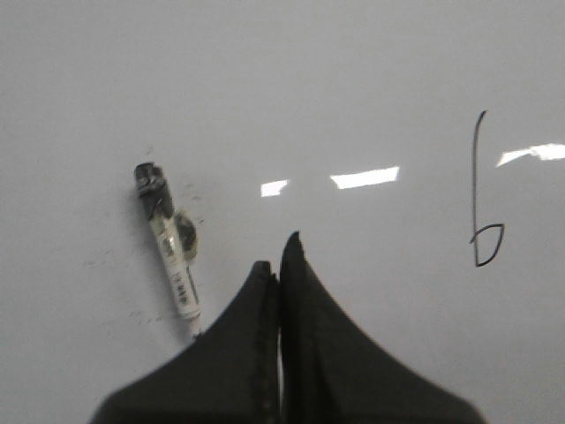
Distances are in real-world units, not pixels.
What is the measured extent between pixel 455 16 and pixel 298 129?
16.8cm

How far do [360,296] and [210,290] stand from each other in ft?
0.388

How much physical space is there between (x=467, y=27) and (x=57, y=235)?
370 mm

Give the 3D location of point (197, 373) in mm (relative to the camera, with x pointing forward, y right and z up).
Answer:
(66, -13, -27)

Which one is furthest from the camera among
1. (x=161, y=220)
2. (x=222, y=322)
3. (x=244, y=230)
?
(x=244, y=230)

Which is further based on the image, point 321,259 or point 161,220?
point 321,259

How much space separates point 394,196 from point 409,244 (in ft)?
0.132

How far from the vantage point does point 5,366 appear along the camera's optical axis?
1.026ft

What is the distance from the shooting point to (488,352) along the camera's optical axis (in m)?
0.345

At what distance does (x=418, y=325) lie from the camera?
344mm

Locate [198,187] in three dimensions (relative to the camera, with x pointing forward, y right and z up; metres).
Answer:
(0.342, -0.067, 0.004)

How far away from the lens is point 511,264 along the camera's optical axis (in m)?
0.353

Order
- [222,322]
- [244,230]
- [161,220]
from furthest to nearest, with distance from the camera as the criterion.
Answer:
1. [244,230]
2. [161,220]
3. [222,322]

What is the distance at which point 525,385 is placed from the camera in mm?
343

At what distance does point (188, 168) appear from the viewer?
34.3 centimetres

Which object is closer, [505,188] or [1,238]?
[1,238]

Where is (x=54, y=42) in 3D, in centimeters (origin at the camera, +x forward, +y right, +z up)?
(34.2, -18.0, 11.7)

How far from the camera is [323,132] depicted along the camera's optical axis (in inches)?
13.99

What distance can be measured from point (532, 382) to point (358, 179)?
8.23 inches

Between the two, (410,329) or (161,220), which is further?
(410,329)

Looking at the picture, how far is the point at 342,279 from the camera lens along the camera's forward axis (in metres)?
0.345

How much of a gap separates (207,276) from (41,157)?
0.154 meters

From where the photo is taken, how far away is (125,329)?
0.322 meters
